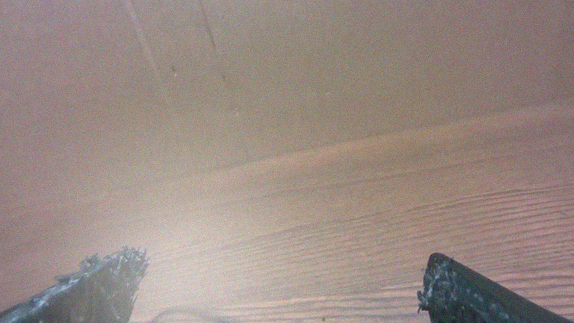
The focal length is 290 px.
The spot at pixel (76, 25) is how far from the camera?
approx. 22.4 in
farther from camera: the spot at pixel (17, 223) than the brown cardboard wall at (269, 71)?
yes
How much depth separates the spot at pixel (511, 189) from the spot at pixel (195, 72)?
approx. 8.9 in
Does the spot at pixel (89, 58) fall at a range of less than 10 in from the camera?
no
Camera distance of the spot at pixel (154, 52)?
approx. 22.8 in
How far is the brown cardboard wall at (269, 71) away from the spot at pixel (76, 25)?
approx. 15.4 in
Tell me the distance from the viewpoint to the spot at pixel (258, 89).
approx. 23.3 in
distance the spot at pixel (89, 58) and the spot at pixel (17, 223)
approx. 17.4 in
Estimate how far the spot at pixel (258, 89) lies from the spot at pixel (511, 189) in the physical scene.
approx. 17.6 in
